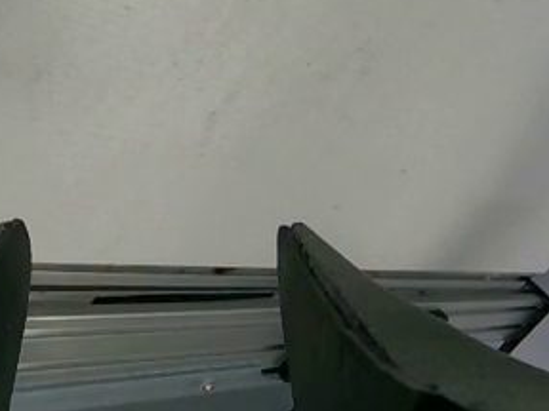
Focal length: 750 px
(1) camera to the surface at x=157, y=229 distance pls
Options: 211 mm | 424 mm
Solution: 424 mm
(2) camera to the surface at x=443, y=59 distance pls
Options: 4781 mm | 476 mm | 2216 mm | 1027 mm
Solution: 476 mm
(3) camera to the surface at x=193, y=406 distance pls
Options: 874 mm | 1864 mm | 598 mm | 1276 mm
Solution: 598 mm
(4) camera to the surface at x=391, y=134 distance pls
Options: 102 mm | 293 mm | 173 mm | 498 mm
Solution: 498 mm
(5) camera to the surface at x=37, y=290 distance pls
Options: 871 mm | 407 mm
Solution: 407 mm
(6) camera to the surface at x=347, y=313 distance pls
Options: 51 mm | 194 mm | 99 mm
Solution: 99 mm
